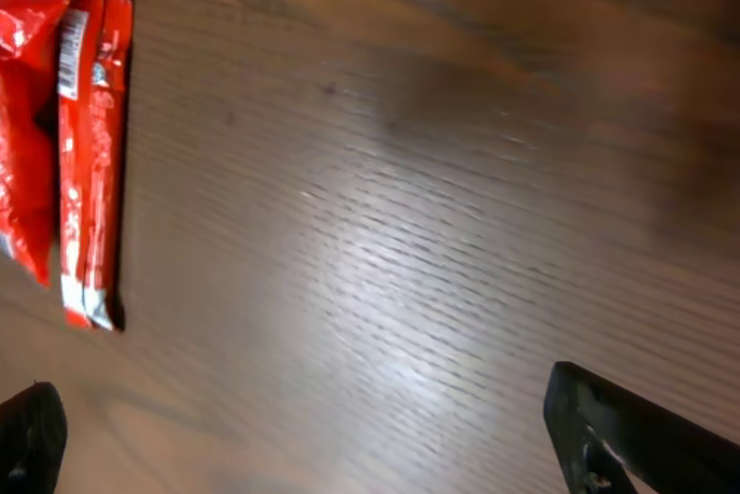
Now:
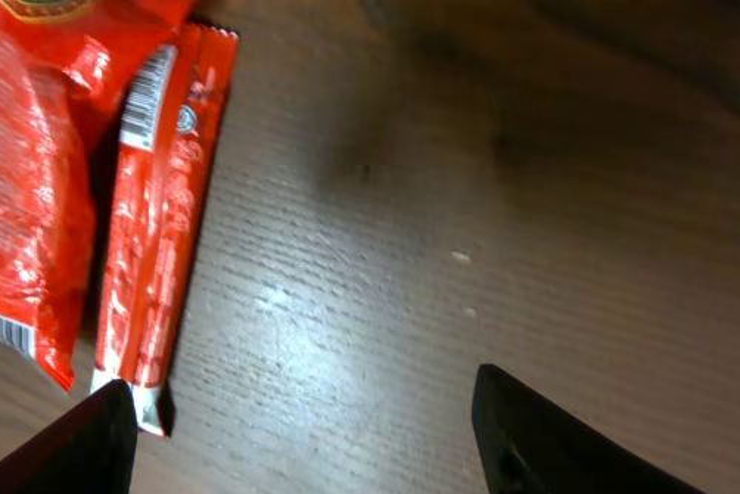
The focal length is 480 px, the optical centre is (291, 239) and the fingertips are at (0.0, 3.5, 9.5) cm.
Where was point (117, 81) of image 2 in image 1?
[33, 45]
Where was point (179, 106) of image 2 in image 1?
[92, 64]
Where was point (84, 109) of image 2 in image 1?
[17, 68]
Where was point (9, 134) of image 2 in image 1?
out of view
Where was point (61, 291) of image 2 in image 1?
[24, 209]
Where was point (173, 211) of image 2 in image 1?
[97, 149]
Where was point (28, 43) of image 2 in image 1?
out of view
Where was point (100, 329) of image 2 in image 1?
[63, 240]
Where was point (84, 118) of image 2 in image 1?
[15, 75]
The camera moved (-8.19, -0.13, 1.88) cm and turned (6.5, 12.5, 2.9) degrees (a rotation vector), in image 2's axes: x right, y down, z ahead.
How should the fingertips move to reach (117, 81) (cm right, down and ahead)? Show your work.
Same point in image 1: (33, 45)
Lens distortion: small
Corrected for the turn = (33, 45) rotated by (-6.5, -12.5, -2.9) degrees = (-118, 98)
Parallax in x = -118 - 117 = -235 px
Pixels from centre = -118 - 291 = -409 px
Depth = (focal length · move right - pixels from centre · move ahead) / parallax = (480 · (-8.19) - (-409) · 1.88) / (-235) = (-3931.2 - (-768.92)) / (-235) = -3162.28 / (-235) = 13.5 cm
Right of the camera = (x - centre x) · depth / focal length = (117 - 291) · 13.5 / 480 = -4.9 cm
Down from the camera = (y - centre y) · depth / focal length = (81 - 239) · 13.5 / 480 = -4.4 cm
From the fingertips = (right, down, depth) - fingertips = (-4.9, -4.4, 13.5) - (0.0, 3.5, 9.5) = (-4.9, -7.9, 4.0) cm
Between the fingers? no
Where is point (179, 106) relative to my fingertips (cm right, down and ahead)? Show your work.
Same point in image 1: (92, 64)
Lens distortion: small
Corrected for the turn = (92, 64) rotated by (-6.5, -12.5, -2.9) degrees = (-44, 120)
Parallax in x = -44 - 179 = -223 px
Pixels from centre = -44 - 291 = -335 px
Depth = (focal length · move right - pixels from centre · move ahead) / parallax = (480 · (-8.19) - (-335) · 1.88) / (-223) = (-3931.2 - (-629.8)) / (-223) = -3301.4 / (-223) = 14.8 cm
Right of the camera = (x - centre x) · depth / focal length = (179 - 291) · 14.8 / 480 = -3.5 cm
Down from the camera = (y - centre y) · depth / focal length = (106 - 239) · 14.8 / 480 = -4.1 cm
From the fingertips = (right, down, depth) - fingertips = (-3.5, -4.1, 14.8) - (0.0, 3.5, 9.5) = (-3.5, -7.6, 5.3) cm
Between the fingers? no
